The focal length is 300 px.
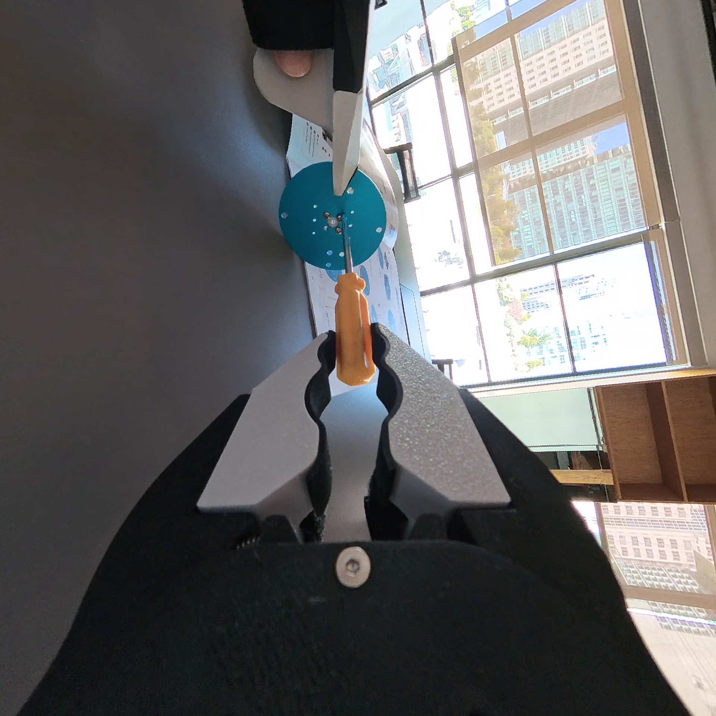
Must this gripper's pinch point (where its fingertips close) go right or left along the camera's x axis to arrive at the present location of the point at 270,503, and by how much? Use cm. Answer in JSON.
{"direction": "left", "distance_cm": 1.7}

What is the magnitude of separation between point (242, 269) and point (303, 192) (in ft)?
0.230

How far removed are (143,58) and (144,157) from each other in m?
0.055

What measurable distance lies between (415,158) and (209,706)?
4.358 m

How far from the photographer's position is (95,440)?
0.367ft

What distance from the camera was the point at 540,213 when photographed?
3.084 meters

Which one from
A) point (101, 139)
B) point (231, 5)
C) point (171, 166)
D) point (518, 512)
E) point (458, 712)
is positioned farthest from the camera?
point (231, 5)

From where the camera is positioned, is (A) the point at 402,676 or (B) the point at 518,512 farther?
(B) the point at 518,512

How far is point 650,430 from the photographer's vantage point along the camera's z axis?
2561 millimetres

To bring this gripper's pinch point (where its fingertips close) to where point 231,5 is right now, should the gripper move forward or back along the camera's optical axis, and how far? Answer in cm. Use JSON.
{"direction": "forward", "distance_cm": 7.2}

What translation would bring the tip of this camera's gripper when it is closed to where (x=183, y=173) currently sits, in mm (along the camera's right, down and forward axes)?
(-94, -88, 12)

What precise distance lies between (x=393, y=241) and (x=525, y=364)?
325.2cm

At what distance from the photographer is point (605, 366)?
2933 mm

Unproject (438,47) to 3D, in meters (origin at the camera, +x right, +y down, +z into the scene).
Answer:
(0.909, -3.499, 3.382)

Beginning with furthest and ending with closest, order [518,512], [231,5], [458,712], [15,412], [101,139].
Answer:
1. [231,5]
2. [101,139]
3. [15,412]
4. [518,512]
5. [458,712]

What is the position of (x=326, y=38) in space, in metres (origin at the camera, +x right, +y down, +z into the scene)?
(-0.015, -0.150, 0.141)

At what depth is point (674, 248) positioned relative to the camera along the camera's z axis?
2464 mm

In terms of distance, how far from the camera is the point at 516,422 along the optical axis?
3266mm

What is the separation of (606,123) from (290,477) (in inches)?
165.80

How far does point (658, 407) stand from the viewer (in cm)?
242.0

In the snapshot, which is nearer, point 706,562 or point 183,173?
point 183,173

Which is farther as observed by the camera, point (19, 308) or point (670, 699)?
point (19, 308)

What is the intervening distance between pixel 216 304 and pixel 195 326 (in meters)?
0.021

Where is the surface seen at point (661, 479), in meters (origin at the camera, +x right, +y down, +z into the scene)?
(2.586, 1.033, 2.557)

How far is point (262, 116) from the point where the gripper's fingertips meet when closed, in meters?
0.213

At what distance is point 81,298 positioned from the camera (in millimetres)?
115

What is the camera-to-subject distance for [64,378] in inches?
4.20
